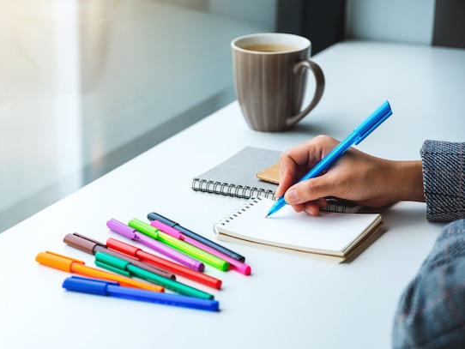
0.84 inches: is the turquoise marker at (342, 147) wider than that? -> no
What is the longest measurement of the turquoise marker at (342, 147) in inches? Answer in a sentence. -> A ruler laid along the turquoise marker at (342, 147) would read about 6.1 inches.
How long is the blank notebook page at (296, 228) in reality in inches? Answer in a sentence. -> The longest measurement of the blank notebook page at (296, 228) is around 5.6 inches.
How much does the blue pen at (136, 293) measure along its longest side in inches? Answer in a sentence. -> Judging from the image, the blue pen at (136, 293) is about 5.1 inches long.
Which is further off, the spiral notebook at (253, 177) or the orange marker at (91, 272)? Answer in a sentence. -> Between the spiral notebook at (253, 177) and the orange marker at (91, 272), the object deeper in the scene is the spiral notebook.
